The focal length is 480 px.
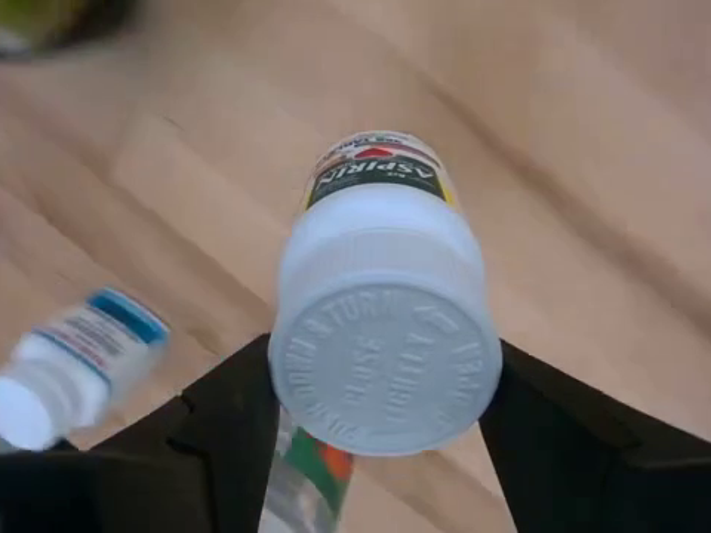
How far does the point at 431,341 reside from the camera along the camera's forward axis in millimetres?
85

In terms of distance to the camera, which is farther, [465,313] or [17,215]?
[17,215]

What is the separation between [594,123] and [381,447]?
0.160 metres

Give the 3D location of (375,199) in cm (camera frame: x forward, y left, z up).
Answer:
(10.2, -0.4, 1.4)

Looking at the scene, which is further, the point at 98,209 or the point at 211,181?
the point at 98,209

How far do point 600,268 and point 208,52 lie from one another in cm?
19.7

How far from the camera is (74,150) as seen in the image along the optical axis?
24.6cm

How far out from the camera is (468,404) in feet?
0.297

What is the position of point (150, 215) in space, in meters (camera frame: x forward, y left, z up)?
(0.250, 0.108, 0.027)

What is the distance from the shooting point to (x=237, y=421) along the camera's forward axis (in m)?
0.071

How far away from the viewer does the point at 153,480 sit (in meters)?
0.046

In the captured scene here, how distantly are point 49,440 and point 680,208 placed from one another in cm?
28.6

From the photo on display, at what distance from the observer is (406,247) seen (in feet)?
0.289

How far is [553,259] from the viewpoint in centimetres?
21.4

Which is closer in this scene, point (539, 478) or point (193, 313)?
point (539, 478)

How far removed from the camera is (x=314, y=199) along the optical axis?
0.116m

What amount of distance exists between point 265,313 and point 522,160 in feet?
0.481

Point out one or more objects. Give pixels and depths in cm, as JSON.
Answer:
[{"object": "white cap", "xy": [384, 356], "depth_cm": 8.7}, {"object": "white-capped aspirin bottle", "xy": [384, 317], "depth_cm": 8.3}]
